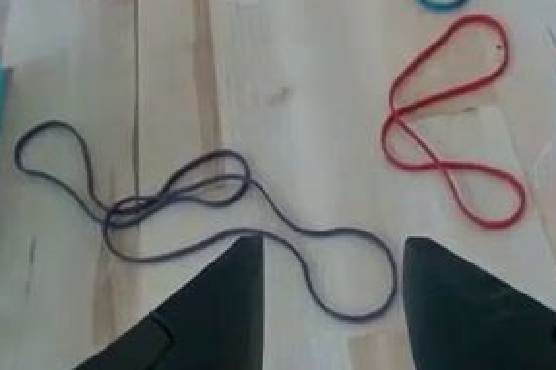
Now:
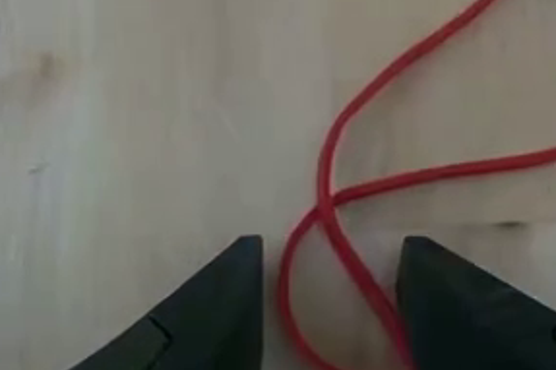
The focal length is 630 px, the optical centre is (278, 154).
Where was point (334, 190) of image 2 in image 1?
[397, 108]
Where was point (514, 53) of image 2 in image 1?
[461, 50]
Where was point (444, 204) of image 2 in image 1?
[441, 106]
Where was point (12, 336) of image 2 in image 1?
[288, 175]
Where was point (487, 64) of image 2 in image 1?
[451, 56]
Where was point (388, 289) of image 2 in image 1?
[423, 138]
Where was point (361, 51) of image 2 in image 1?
[400, 62]
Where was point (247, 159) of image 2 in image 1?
[363, 106]
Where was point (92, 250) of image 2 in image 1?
[311, 145]
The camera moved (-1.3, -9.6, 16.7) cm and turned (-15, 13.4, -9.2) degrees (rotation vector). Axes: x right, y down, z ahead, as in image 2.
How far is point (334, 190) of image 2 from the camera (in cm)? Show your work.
In image 1: (397, 108)
Lens distortion: small
Corrected for the turn = (397, 108) rotated by (15, -13.4, 9.2) degrees = (270, -54)
Shift in y = -54 - 190 = -244 px
Pixels from centre = -54 - 154 = -208 px
Depth = (focal length * move down - pixels from centre * move ahead) / shift = (630 * (-9.6) - (-208) * 16.7) / (-244) = (-6048 - (-3473.6)) / (-244) = -2574.4 / (-244) = 10.6 cm
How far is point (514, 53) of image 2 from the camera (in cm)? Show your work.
In image 1: (461, 50)
Lens distortion: small
Corrected for the turn = (461, 50) rotated by (15, -13.4, 9.2) degrees = (344, -102)
Shift in x = 344 - 514 = -170 px
Pixels from centre = 344 - 278 = 66 px
Depth = (focal length * move right - pixels from centre * move ahead) / shift = (630 * (-1.3) - 66 * 16.7) / (-170) = (-819 - 1102.2) / (-170) = -1921.2 / (-170) = 11.3 cm
